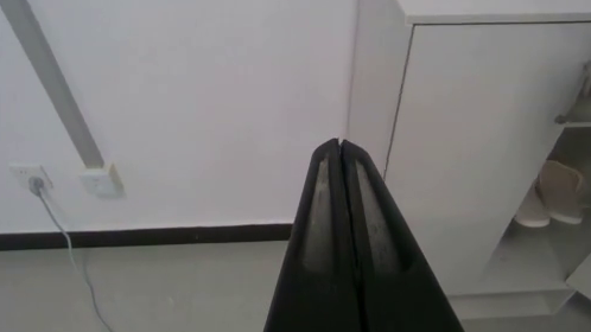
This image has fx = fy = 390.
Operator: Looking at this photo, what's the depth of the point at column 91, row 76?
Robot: Estimated at 85.2 cm.
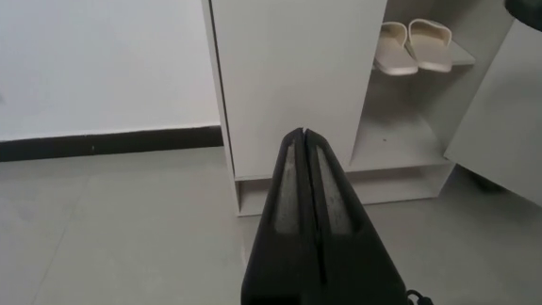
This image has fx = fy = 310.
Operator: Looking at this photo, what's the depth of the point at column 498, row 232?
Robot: Estimated at 81.9 cm.
